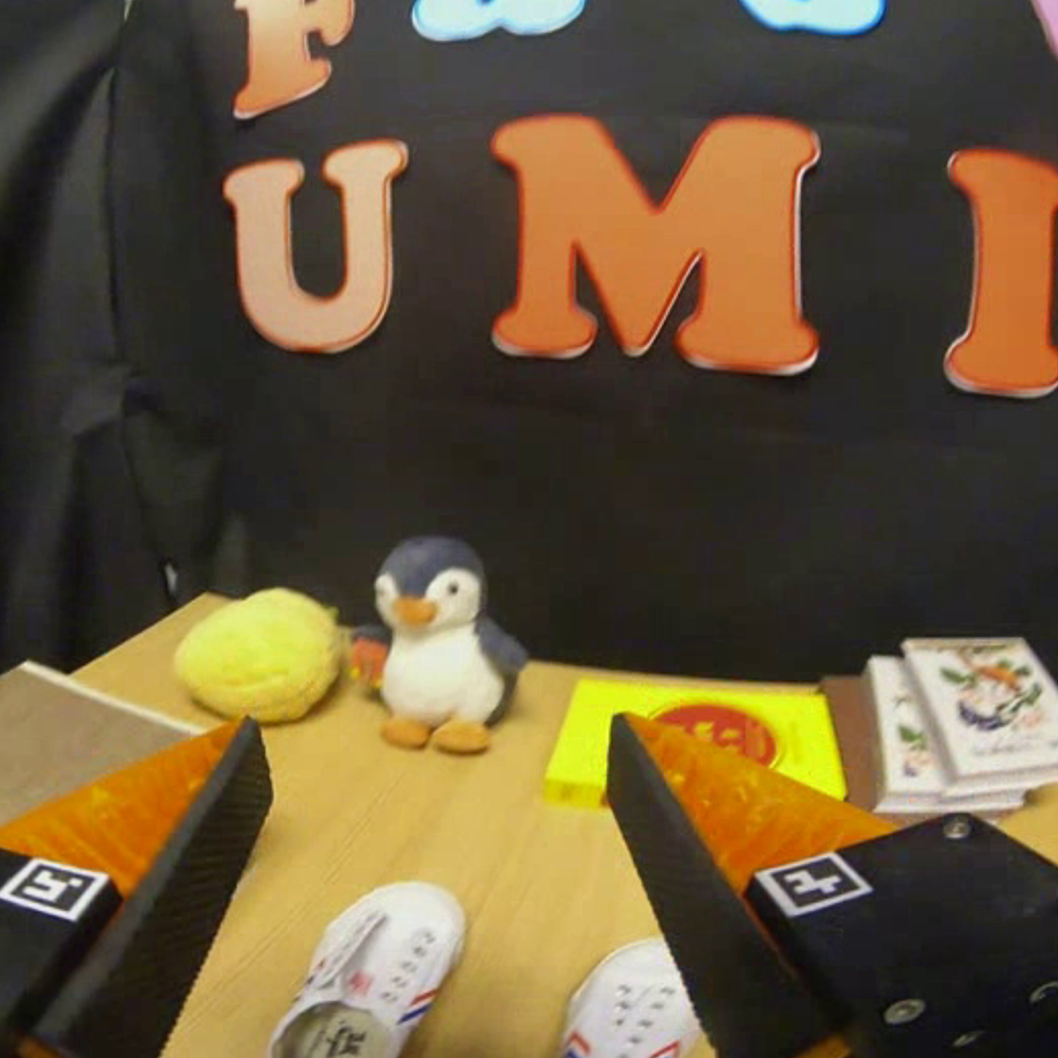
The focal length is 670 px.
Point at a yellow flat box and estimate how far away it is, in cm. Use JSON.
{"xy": [589, 738], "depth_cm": 51.4}
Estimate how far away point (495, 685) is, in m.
0.59
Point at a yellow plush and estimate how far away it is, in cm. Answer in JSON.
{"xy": [262, 654], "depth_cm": 58.9}
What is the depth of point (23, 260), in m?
0.93
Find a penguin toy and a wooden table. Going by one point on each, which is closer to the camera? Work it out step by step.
Penguin toy: at (440, 648), depth ≈ 58.5 cm
Wooden table: at (460, 836), depth ≈ 44.5 cm
Comparison: 44.5 < 58.5
Closer to the camera: wooden table
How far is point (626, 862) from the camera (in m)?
0.40
